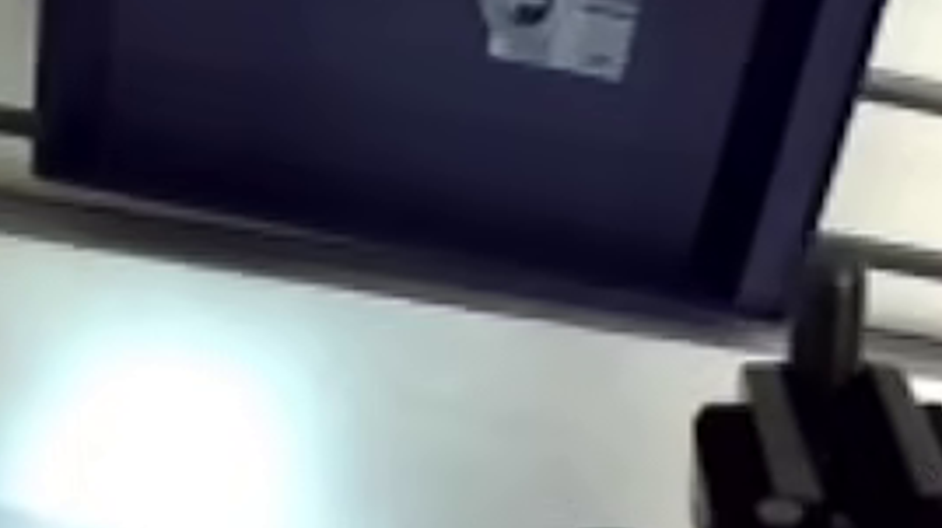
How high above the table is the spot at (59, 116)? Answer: roughly 2.5 cm
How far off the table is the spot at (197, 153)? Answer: roughly 0.0 cm
